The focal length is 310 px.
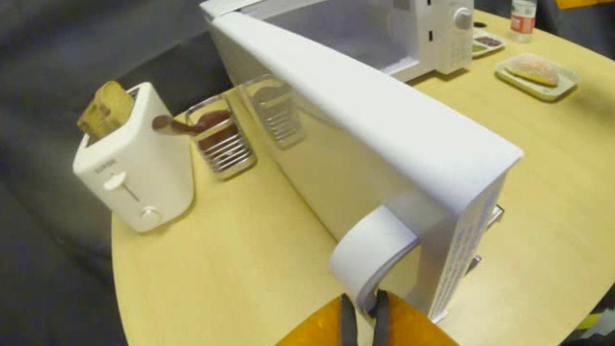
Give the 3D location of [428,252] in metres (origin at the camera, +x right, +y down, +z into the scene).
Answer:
(0.046, 0.036, 0.110)

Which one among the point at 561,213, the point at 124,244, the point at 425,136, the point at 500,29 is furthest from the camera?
the point at 500,29

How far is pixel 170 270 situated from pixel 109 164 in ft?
0.616

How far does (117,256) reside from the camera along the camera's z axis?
1.456 ft

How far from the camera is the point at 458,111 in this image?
1.499 ft

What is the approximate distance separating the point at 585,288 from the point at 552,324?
6.3 centimetres

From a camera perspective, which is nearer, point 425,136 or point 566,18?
point 425,136

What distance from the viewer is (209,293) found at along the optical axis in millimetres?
361

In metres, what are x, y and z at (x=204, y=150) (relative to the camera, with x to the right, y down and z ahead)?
(-0.162, -0.038, 0.464)

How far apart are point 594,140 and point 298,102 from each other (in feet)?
1.605

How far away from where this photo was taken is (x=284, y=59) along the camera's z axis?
16.0 centimetres

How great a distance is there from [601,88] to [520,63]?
8.15 inches

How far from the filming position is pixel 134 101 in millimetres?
470

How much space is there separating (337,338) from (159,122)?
324 mm

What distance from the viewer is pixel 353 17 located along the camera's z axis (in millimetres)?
502

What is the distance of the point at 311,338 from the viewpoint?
0.098m

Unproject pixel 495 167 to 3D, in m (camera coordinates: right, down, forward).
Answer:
(0.056, -0.002, 0.080)

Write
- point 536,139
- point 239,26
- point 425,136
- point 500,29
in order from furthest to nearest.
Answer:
point 500,29, point 536,139, point 239,26, point 425,136

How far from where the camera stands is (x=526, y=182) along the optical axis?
1.071 ft

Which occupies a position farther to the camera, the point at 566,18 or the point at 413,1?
the point at 566,18

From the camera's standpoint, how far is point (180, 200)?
456 mm

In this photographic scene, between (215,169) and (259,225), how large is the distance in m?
0.140

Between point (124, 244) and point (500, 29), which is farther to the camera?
point (500, 29)
